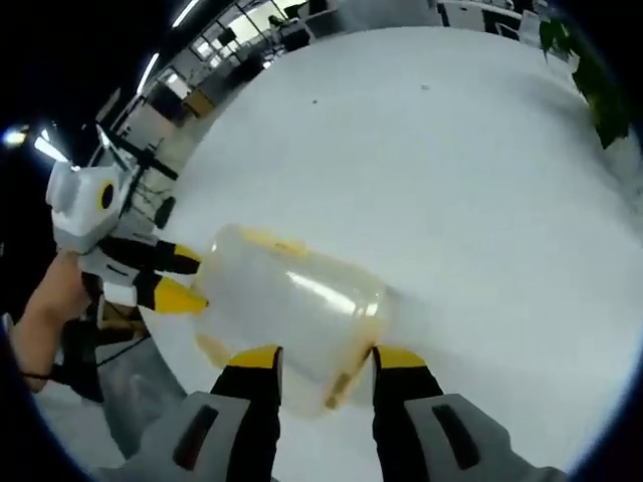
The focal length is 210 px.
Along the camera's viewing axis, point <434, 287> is 16.7cm out.
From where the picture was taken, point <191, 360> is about 26.0cm away.
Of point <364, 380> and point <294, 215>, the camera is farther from point <294, 215>.
